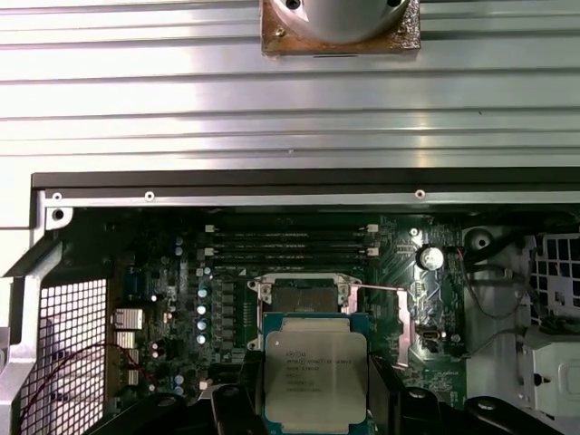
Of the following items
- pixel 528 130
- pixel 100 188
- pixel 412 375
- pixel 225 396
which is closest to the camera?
pixel 225 396

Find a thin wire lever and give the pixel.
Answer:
(380, 287)

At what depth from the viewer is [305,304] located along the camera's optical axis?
1.051 feet

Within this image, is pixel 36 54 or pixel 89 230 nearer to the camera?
pixel 89 230

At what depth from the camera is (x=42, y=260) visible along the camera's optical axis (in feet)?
0.657

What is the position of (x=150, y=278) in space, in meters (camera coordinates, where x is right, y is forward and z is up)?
(-0.129, 0.330, -0.052)

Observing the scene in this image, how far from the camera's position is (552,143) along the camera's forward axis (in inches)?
13.44

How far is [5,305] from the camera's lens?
19.7cm

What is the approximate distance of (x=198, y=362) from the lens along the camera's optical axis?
32.2 centimetres

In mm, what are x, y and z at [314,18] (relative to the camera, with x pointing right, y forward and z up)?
(22, 332, 190)

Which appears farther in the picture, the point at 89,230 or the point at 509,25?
the point at 509,25

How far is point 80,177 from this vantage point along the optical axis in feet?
0.608

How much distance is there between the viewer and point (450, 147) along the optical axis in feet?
1.139

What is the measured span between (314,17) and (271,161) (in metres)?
0.139

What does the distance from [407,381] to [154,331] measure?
0.760 ft

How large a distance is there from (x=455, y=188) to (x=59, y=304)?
0.837ft

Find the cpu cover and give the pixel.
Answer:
(403, 333)

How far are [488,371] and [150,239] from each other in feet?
1.100

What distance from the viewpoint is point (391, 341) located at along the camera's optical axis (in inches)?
12.54
